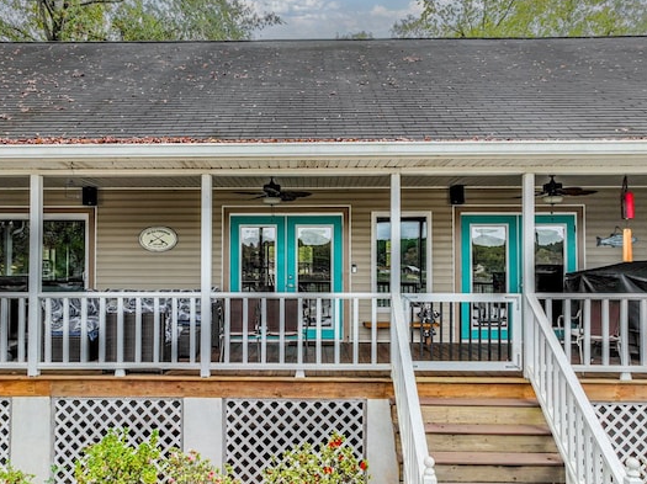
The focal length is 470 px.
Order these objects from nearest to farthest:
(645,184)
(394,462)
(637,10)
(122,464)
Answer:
(122,464), (394,462), (645,184), (637,10)

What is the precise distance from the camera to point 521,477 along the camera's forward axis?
3976mm

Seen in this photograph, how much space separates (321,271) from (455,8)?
566 inches

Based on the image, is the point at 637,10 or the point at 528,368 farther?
the point at 637,10

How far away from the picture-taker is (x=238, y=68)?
24.9 feet

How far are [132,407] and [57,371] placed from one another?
92cm

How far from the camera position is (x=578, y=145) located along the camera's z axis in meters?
4.45

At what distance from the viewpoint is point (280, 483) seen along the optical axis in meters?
4.13

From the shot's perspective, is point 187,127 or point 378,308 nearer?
point 187,127

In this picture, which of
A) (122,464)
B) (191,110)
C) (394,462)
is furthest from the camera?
(191,110)

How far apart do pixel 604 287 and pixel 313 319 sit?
3959 millimetres

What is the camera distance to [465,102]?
5.90 m

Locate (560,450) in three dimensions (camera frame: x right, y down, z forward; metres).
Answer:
(2.01, 1.78, 4.06)

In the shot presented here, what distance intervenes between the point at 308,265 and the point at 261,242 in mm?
841

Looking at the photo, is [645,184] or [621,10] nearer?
[645,184]

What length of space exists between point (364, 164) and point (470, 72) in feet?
11.7

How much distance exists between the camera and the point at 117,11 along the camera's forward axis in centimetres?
1543

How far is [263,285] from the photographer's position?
7.50 metres

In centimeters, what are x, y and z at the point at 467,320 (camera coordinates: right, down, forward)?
(222, 122, 734)

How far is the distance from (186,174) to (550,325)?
12.8ft

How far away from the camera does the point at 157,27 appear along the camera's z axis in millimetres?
15352

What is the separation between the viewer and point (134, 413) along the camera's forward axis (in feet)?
14.9

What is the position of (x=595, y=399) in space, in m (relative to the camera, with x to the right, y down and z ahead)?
(2.63, 1.53, 4.65)
